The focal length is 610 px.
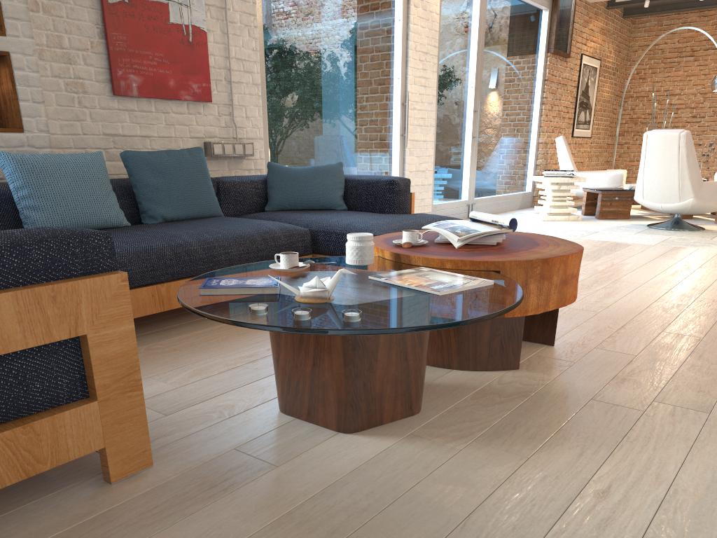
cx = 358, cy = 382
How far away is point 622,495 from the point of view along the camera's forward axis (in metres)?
1.53

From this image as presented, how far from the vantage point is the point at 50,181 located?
2.92 m

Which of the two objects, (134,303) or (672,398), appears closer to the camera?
(672,398)

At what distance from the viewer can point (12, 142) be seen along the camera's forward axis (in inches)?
123

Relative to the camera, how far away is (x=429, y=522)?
1.42 m

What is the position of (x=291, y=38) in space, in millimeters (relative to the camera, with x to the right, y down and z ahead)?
(-527, -2708, 4808)

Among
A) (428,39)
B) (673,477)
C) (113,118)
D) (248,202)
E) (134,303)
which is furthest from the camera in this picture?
(428,39)

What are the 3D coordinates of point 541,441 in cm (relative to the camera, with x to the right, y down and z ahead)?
(55, 18, 182)

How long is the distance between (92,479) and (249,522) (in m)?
0.49

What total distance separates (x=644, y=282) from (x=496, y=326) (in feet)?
7.12

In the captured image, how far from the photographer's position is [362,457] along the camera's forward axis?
172 centimetres

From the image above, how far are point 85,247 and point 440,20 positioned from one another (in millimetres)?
6082

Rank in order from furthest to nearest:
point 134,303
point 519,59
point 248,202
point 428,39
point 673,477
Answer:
point 519,59 > point 428,39 > point 248,202 > point 134,303 > point 673,477

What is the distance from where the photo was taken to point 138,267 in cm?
266

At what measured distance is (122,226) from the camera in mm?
3215

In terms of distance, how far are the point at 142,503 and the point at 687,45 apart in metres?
12.5

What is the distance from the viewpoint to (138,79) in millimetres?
3742

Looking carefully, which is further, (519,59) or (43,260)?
(519,59)

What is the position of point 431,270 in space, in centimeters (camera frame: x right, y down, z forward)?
(25, -39, 211)

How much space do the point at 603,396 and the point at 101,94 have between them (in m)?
3.30

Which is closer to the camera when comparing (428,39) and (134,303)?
(134,303)

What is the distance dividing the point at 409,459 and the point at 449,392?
1.75 feet

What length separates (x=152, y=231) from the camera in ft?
9.98
